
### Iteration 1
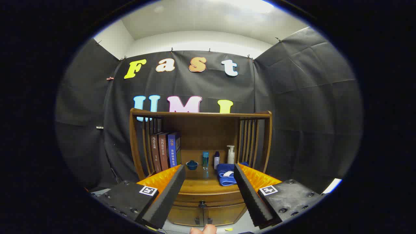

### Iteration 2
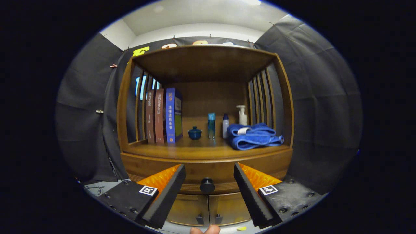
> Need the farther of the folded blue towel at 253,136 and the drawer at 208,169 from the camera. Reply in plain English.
Given the folded blue towel at 253,136 and the drawer at 208,169, the farther one from the lens is the folded blue towel.
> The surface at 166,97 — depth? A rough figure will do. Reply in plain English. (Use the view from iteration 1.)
The photo places the surface at 166,97 at a depth of 97 centimetres.
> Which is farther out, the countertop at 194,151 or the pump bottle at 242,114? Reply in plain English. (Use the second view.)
Measured from the camera, the farther of the countertop at 194,151 and the pump bottle at 242,114 is the pump bottle.
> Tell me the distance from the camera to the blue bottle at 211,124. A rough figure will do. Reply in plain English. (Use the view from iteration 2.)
The blue bottle at 211,124 appears at a camera distance of 50 centimetres.
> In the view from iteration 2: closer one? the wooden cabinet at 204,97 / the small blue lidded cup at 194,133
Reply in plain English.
Looking at the wooden cabinet at 204,97 and the small blue lidded cup at 194,133, the camera sits closer to the small blue lidded cup.
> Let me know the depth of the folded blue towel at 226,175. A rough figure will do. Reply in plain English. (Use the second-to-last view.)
The folded blue towel at 226,175 lies at roughly 42 centimetres from the camera.
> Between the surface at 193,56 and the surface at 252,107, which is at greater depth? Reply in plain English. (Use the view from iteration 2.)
From the camera's viewpoint, the farther of the surface at 193,56 and the surface at 252,107 is the surface at 252,107.
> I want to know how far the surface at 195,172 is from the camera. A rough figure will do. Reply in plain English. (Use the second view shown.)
The camera's distance to the surface at 195,172 comes out to 23 centimetres.
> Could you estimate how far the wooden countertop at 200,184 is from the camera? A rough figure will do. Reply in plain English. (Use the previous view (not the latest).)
The range from the camera to the wooden countertop at 200,184 is 43 centimetres.
